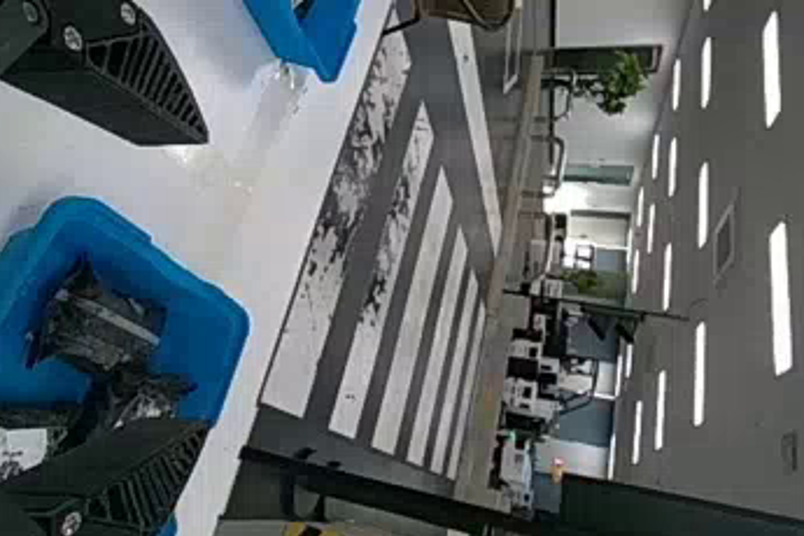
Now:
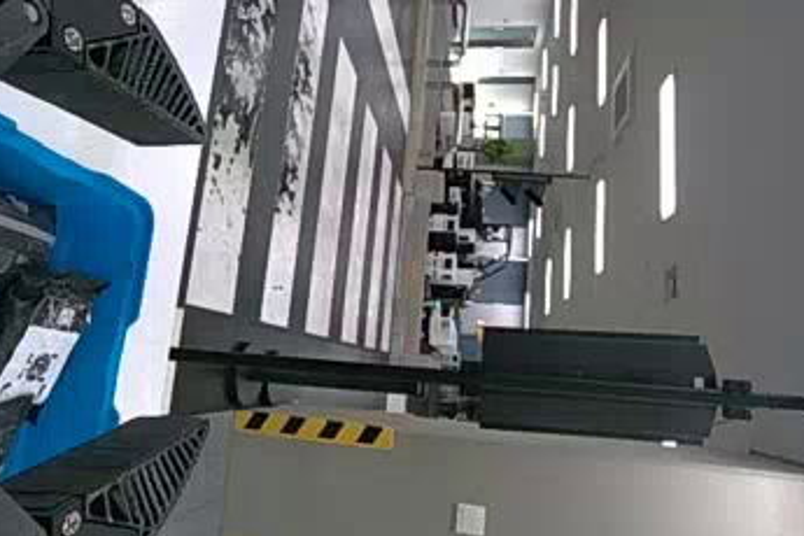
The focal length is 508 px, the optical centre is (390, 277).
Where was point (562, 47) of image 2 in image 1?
[660, 188]
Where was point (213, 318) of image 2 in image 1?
[284, 419]
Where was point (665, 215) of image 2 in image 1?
[779, 370]
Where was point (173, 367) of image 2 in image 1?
[238, 466]
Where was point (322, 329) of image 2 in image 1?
[389, 445]
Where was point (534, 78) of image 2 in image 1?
[629, 214]
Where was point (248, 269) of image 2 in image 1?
[324, 374]
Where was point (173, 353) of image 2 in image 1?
[241, 452]
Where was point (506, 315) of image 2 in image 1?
[588, 457]
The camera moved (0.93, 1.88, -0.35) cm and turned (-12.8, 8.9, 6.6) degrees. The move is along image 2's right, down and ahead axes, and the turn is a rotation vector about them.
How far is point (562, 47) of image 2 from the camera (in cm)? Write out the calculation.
Match in image 1: (660, 188)
Lens distortion: small
Corrected for the turn = (660, 188) rotated by (12.8, -8.9, -6.6) degrees = (563, 48)
Shift in x = 563 - 562 = 1 px, too small to triangulate
Depth ≈ 949.7 cm
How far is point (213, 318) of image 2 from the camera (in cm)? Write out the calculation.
Match in image 1: (284, 419)
Lens distortion: small
Corrected for the turn = (284, 419) rotated by (12.8, -8.9, -6.6) degrees = (215, 321)
Shift in y = 321 - 318 = 3 px, too small to triangulate
Depth ≈ 222.9 cm
